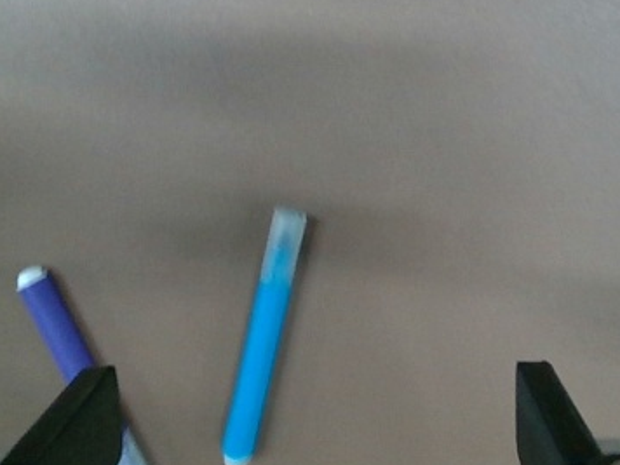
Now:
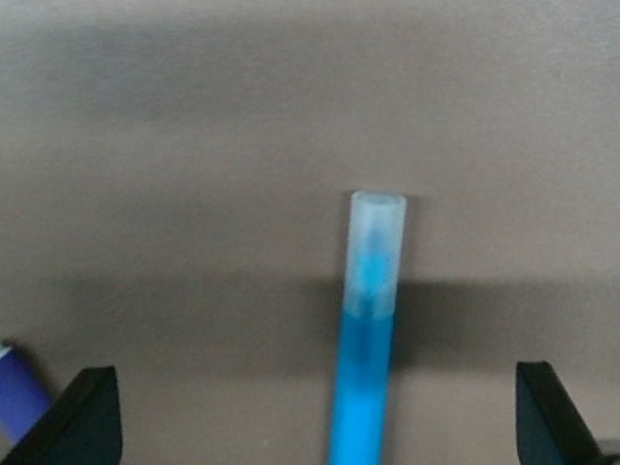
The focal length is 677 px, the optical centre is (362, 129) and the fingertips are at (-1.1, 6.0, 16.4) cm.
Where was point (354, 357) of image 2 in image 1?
[262, 308]
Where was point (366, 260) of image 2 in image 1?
[277, 251]
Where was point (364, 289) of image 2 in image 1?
[273, 269]
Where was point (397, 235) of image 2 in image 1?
[298, 239]
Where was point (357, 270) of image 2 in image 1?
[270, 256]
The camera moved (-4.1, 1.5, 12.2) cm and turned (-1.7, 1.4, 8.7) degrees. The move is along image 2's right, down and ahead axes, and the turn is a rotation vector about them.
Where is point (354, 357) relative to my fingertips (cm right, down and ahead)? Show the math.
In image 1: (262, 308)
Lens distortion: small
Corrected for the turn = (262, 308) rotated by (1.7, -1.4, -8.7) degrees = (273, 302)
Disparity in x = 273 - 354 = -81 px
Pixels from centre = 273 - 362 = -89 px
Depth = (focal length · move right - pixels from centre · move ahead) / disparity = (677 · (-4.1) - (-89) · 12.2) / (-81) = (-2775.7 - (-1085.8)) / (-81) = -1689.9 / (-81) = 20.9 cm
Right of the camera = (x - centre x) · depth / focal length = (354 - 362) · 20.9 / 677 = -0.2 cm
Down from the camera = (y - centre y) · depth / focal length = (357 - 129) · 20.9 / 677 = 7.0 cm
Offset = (right, down, depth) - fingertips = (-0.2, 7.0, 20.9) - (-1.1, 6.0, 16.4) = (0.9, 1.0, 4.5) cm
Between the fingers? no
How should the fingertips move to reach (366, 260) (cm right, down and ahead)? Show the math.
In image 1: (277, 251)
Lens distortion: small
Corrected for the turn = (277, 251) rotated by (1.7, -1.4, -8.7) degrees = (279, 243)
Disparity in x = 279 - 366 = -87 px
Pixels from centre = 279 - 362 = -83 px
Depth = (focal length · move right - pixels from centre · move ahead) / disparity = (677 · (-4.1) - (-83) · 12.2) / (-87) = (-2775.7 - (-1012.6)) / (-87) = -1763.1 / (-87) = 20.3 cm
Right of the camera = (x - centre x) · depth / focal length = (366 - 362) · 20.3 / 677 = 0.1 cm
Down from the camera = (y - centre y) · depth / focal length = (260 - 129) · 20.3 / 677 = 3.9 cm
Offset = (right, down, depth) - fingertips = (0.1, 3.9, 20.3) - (-1.1, 6.0, 16.4) = (1.2, -2.1, 3.9) cm
Between the fingers? no
